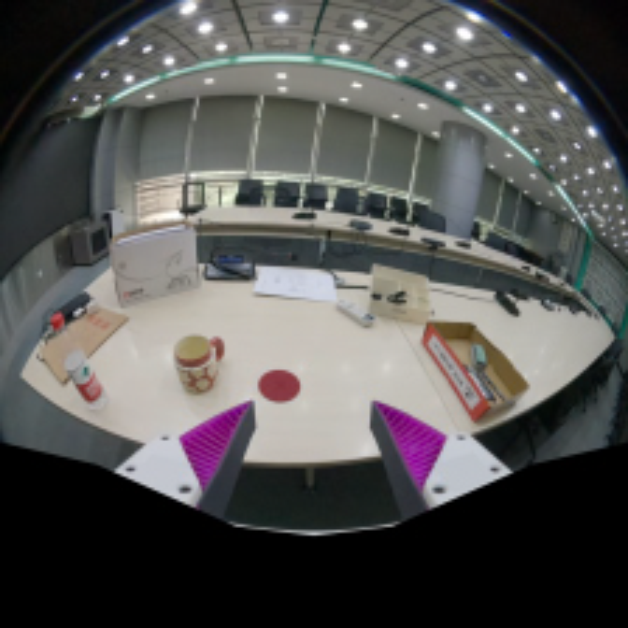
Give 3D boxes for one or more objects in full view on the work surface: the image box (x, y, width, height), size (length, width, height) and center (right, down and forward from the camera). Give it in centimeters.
1. patterned mug: [174, 336, 47, 59]; [8.7, 7.3, 9.4]; [-22.9, 11.2, 44.7] cm

